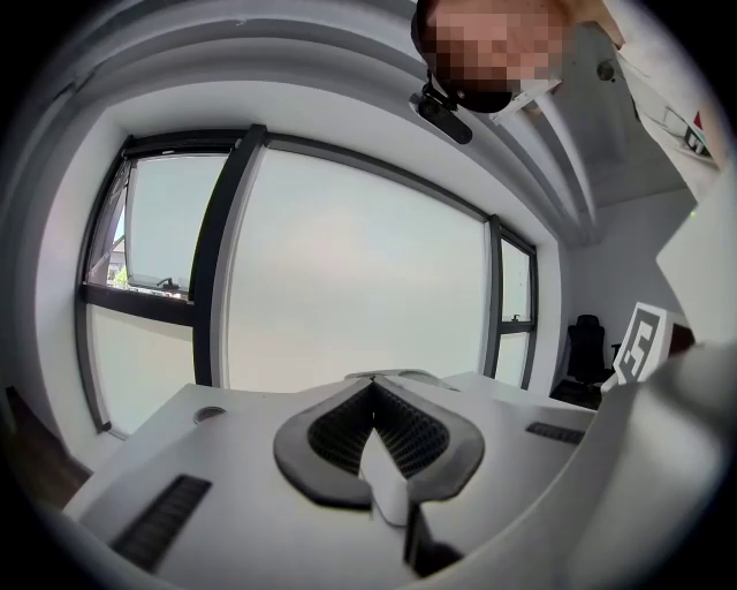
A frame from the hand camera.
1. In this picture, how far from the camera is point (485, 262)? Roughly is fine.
1185 millimetres
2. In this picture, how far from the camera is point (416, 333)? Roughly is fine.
921 millimetres
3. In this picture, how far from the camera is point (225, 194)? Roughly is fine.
512 millimetres
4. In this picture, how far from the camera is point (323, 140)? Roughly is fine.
682 millimetres
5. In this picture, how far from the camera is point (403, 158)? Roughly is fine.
780 millimetres
